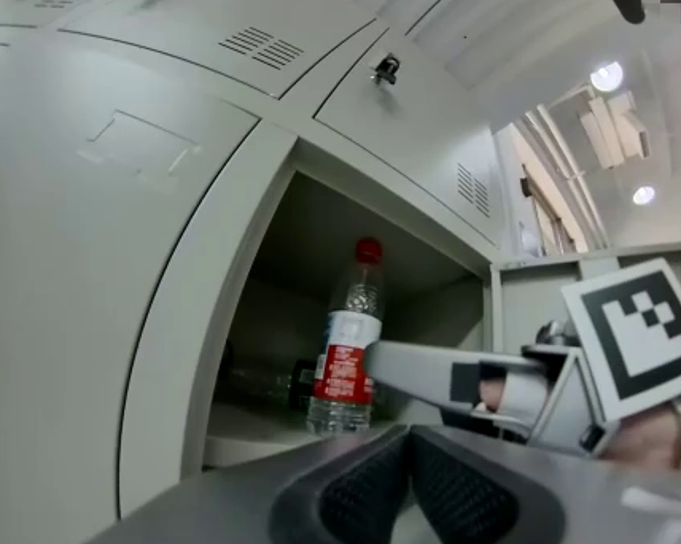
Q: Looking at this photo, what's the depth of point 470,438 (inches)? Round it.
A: 3 inches or so.
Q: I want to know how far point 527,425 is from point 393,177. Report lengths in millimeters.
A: About 213 millimeters, straight-line.
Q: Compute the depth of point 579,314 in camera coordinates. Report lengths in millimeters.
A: It's about 69 millimeters away.
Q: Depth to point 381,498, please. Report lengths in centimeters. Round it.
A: 7 centimeters, roughly.
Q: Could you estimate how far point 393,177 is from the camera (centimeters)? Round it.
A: Point 393,177 sits about 21 centimeters away.
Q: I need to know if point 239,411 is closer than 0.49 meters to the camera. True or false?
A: true
